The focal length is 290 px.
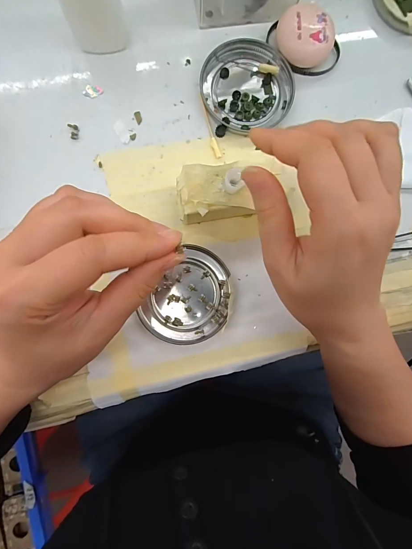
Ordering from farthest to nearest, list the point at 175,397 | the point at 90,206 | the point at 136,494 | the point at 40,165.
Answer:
the point at 175,397, the point at 40,165, the point at 136,494, the point at 90,206

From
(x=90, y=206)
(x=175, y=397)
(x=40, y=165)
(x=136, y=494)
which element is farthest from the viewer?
(x=175, y=397)

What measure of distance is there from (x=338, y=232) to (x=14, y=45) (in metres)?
0.306

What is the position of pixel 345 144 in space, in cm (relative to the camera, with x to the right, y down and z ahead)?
(6.8, -6.3, 14.2)

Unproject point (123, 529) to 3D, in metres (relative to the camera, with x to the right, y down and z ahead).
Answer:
(-0.051, 0.158, 0.178)

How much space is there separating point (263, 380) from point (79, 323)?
34.5 cm

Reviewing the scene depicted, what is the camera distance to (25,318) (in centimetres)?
12.6

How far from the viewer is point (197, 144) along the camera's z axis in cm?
25.6

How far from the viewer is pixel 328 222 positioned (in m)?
0.140

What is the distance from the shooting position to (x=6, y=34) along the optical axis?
255 mm

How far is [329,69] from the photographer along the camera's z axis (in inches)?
10.52

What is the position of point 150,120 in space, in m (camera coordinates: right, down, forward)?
(-0.047, -0.131, 0.256)

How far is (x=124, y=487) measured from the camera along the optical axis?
20.1cm

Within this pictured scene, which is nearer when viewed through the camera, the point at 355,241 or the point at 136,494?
the point at 355,241

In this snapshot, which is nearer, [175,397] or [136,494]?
[136,494]

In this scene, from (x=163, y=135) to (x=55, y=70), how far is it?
4.19 inches

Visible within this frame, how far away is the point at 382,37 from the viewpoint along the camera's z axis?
270 millimetres

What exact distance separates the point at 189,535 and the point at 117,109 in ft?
1.033

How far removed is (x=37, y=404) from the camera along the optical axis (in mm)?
229

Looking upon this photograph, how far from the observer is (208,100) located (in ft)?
0.844

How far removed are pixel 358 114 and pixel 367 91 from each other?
0.024m

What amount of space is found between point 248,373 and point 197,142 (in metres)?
0.328

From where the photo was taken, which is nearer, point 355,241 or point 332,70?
point 355,241
